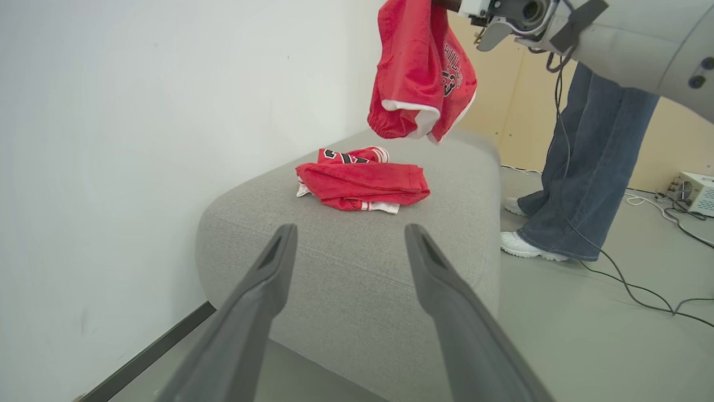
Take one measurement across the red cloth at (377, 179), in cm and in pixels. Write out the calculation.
Actual span ≈ 22.7 cm
Edge pixels: (298, 175), (426, 182)
Span in pixels = √((426 − 298)² + (182 − 175)²) = 128 px
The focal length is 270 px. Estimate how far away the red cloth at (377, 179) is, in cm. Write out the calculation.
Distance = focal length × actual span ÷ span in pixels = 270 × 22.7 ÷ 128 = 47.9 cm
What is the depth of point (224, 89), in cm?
54.4
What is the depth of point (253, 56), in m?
0.58
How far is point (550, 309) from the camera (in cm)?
73.2
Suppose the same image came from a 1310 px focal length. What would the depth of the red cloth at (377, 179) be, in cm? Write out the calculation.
Distance = focal length × actual span ÷ span in pixels = 1310 × 22.7 ÷ 128 = 232.3 cm
